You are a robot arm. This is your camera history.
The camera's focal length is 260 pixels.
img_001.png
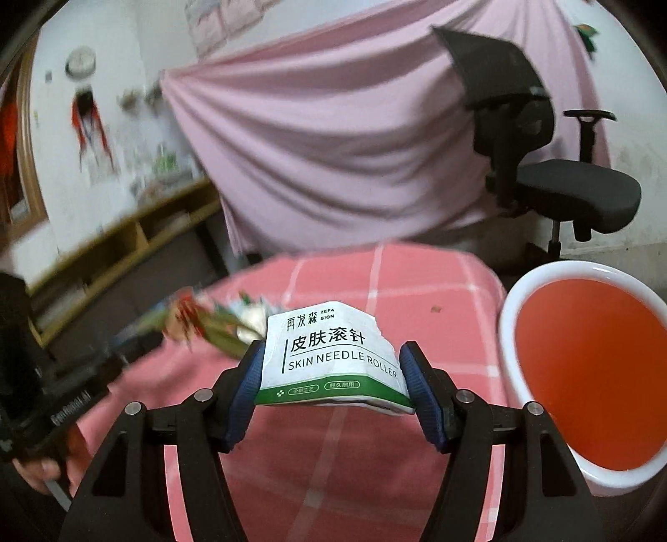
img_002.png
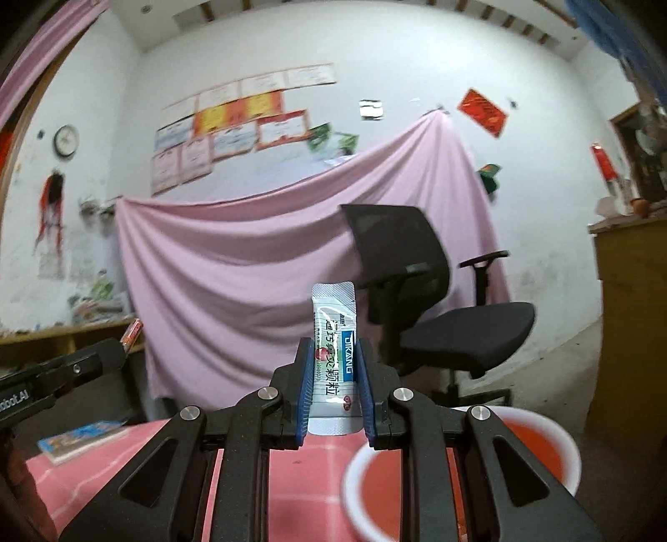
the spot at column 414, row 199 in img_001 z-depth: 908 millimetres
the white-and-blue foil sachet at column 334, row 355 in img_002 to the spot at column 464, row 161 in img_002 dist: 1347 millimetres
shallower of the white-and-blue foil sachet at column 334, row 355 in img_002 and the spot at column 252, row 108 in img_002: the white-and-blue foil sachet at column 334, row 355 in img_002
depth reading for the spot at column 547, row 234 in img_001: 836 millimetres
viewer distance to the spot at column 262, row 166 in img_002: 1138 millimetres
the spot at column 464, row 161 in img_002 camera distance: 1085 millimetres
